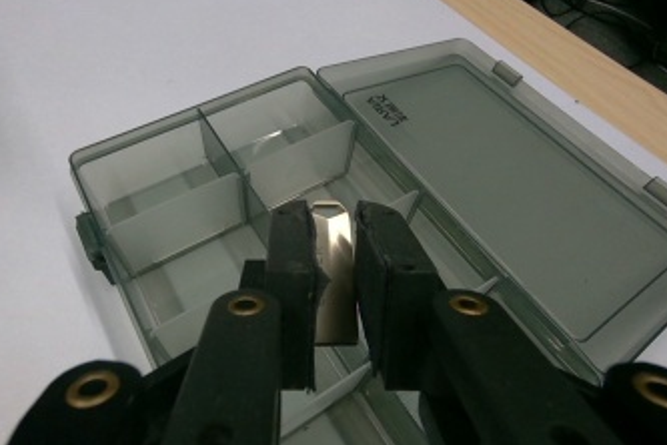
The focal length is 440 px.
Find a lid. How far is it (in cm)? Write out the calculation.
Position in the image: (577, 231)
Edges: (388, 54), (665, 321)
Apparent span = sqrt((665 - 388)^2 + (321 - 54)^2) = 385 px
True span ≈ 20.5 cm
Depth = focal length * true span / apparent span = 440 * 20.5 / 385 = 23.4 cm
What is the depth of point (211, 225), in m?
0.212
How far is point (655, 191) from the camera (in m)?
0.239
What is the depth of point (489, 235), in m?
0.222
